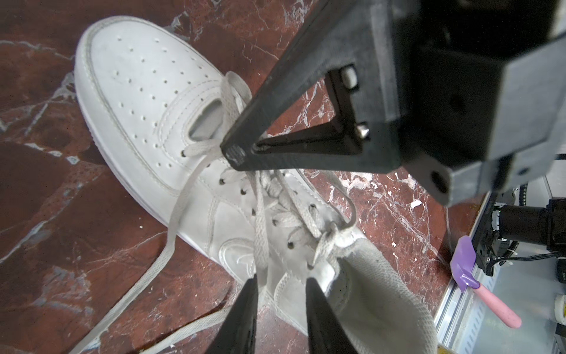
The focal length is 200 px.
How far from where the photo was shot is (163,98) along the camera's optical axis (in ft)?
0.367

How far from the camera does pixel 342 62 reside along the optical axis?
0.066 metres

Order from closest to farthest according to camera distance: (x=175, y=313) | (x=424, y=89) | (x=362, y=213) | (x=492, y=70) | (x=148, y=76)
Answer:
(x=492, y=70), (x=424, y=89), (x=148, y=76), (x=175, y=313), (x=362, y=213)

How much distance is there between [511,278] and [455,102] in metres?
0.631

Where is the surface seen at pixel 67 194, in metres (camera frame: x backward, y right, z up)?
(-0.137, -0.149, -0.012)

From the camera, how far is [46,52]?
13.6cm

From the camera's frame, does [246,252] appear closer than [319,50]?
No

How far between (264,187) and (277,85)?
0.052 metres

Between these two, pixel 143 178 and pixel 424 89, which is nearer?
pixel 424 89

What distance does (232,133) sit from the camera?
3.59 inches

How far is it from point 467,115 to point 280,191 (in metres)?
0.078

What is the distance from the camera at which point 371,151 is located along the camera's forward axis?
86 millimetres

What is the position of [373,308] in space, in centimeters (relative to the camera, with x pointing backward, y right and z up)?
(-15.9, 7.3, -9.9)

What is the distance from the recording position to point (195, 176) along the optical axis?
0.116m

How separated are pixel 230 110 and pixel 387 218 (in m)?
0.256

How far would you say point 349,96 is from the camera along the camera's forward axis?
74mm

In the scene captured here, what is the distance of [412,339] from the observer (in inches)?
5.10
